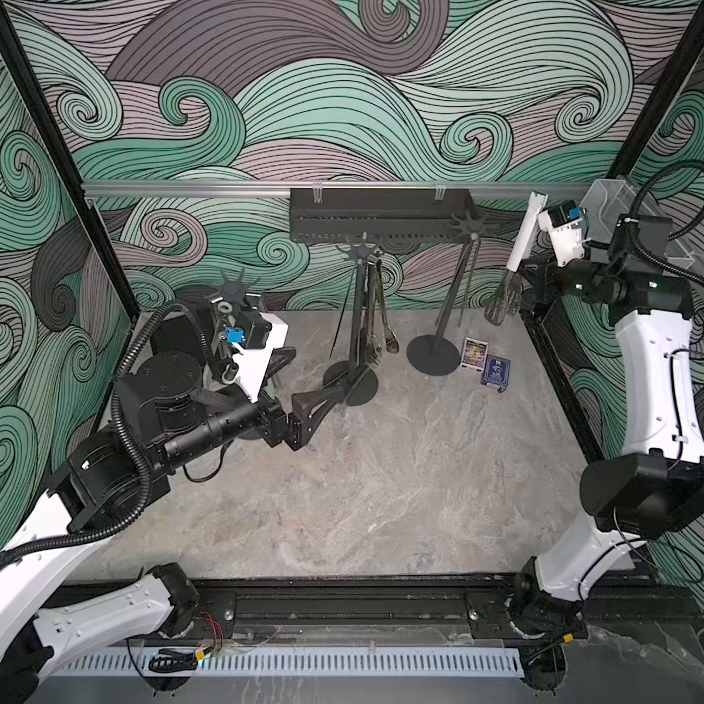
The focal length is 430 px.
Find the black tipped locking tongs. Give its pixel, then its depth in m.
(374, 269), 0.753 m
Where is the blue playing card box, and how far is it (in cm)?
(496, 372), 107.7 cm
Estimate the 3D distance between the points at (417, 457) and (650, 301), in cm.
55.8
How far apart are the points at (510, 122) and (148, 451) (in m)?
0.925
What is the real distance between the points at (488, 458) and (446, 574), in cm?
26.7
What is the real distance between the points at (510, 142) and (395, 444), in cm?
69.9
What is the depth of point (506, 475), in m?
0.922
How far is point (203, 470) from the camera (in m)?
0.932
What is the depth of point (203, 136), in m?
0.903
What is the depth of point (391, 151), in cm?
92.4
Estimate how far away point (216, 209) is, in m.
1.041
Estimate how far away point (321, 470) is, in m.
0.931
